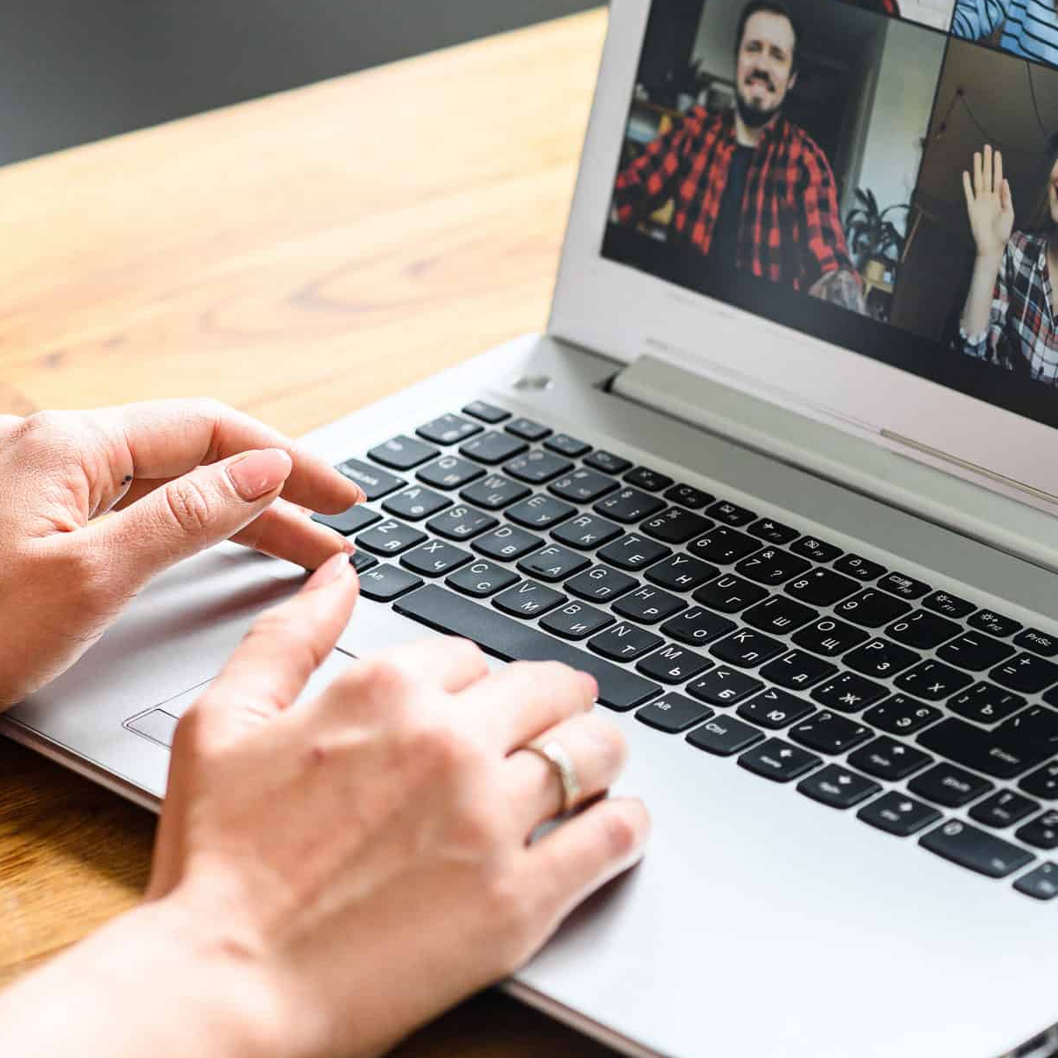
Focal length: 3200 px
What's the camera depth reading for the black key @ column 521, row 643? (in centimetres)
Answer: It's roughly 91.4 centimeters from the lens.
